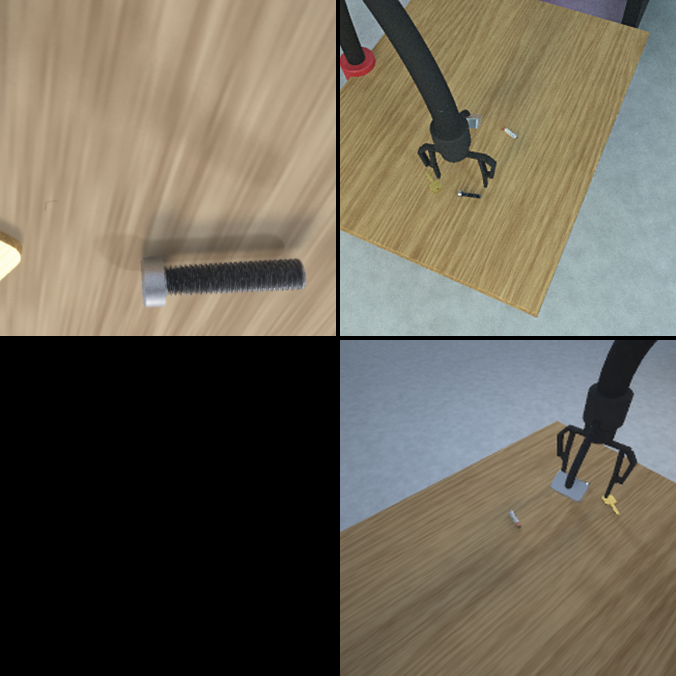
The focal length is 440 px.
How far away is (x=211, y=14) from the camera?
9.7 cm

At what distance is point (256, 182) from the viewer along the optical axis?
5.11 inches

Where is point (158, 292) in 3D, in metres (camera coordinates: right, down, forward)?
(-0.003, 0.038, 0.136)

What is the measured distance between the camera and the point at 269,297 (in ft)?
0.551

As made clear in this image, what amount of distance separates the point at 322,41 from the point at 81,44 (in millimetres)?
55

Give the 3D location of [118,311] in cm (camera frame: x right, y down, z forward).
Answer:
(-1.9, 5.4, 16.6)

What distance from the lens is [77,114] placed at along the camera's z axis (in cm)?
10.9

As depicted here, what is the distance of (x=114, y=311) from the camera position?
0.166 metres

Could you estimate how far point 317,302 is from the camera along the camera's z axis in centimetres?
17.2

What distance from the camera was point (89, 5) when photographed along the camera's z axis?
92 millimetres

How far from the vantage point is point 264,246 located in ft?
0.488

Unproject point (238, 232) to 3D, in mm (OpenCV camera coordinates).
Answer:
(22, 20, 143)

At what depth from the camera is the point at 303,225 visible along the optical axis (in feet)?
0.472
